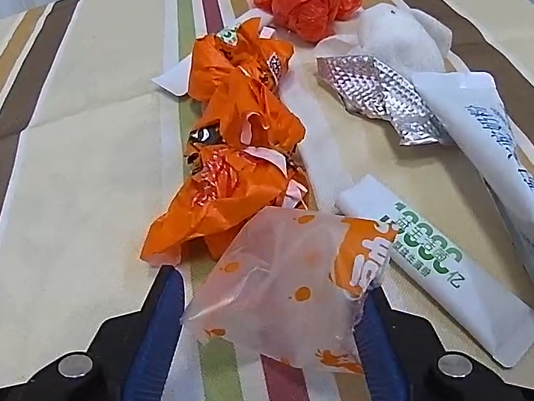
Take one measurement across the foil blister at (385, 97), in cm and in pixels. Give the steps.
Actual span ≈ 2.4 cm
Endpoints: (373, 119), (400, 74)
Span in pixels = √((400 - 373)² + (119 - 74)²) = 52 px
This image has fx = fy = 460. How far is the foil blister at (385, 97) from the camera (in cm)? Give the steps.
Depth = focal length × actual span / span in pixels = 460 × 2.4 / 52 = 21.2 cm
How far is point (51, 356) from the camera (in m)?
0.14
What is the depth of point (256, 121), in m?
0.16
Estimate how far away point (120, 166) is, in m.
0.21
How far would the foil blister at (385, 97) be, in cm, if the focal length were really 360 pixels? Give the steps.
Depth = focal length × actual span / span in pixels = 360 × 2.4 / 52 = 16.6 cm
